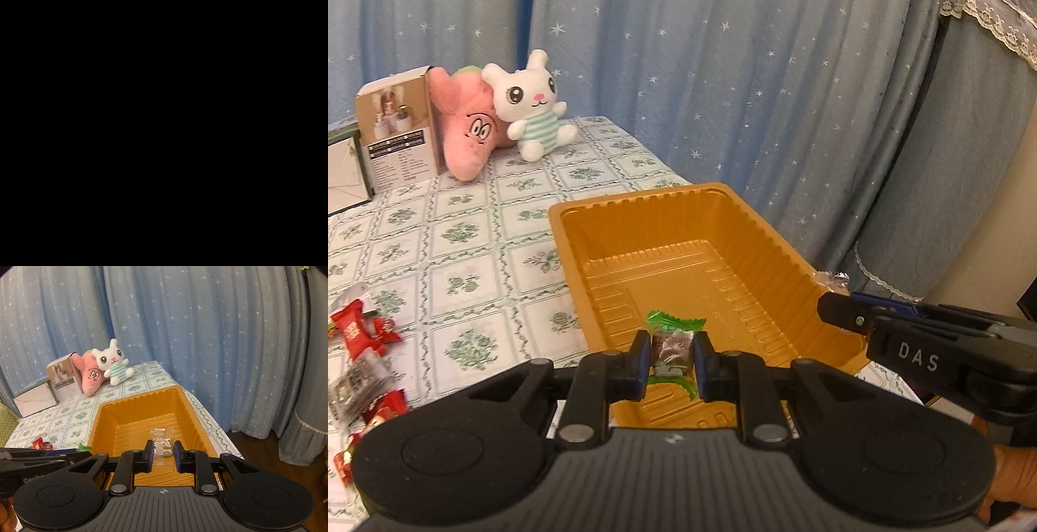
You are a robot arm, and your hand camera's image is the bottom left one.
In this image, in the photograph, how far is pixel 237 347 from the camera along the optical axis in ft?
2.60

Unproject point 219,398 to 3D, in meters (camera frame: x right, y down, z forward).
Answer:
(0.363, -0.062, 0.952)

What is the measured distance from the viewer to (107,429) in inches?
13.46

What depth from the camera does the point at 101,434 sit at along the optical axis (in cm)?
30.8

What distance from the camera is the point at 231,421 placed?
115.5 centimetres

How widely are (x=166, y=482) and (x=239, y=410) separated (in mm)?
1020

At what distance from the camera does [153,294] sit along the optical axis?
63.2cm

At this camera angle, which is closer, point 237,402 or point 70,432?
point 70,432

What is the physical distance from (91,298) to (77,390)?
0.46 metres

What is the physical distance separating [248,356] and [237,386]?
23.2 centimetres

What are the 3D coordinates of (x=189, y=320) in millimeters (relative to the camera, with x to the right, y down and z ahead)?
(139, -460, 710)

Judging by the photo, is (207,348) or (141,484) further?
(207,348)

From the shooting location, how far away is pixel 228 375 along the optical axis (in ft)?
2.94

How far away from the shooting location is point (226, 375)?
0.89 metres

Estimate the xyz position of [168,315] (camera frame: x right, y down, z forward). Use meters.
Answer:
(0.029, -0.486, 0.697)

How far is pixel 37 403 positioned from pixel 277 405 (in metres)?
1.46

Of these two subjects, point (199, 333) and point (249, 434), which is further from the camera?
point (249, 434)

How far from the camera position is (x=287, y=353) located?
0.67m

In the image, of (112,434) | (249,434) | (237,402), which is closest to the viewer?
(112,434)

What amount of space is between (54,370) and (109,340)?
0.32m

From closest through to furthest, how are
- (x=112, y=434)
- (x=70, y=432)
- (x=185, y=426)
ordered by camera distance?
(x=185, y=426) → (x=112, y=434) → (x=70, y=432)

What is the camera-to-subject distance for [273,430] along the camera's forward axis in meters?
1.11

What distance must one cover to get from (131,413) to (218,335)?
25.88 inches
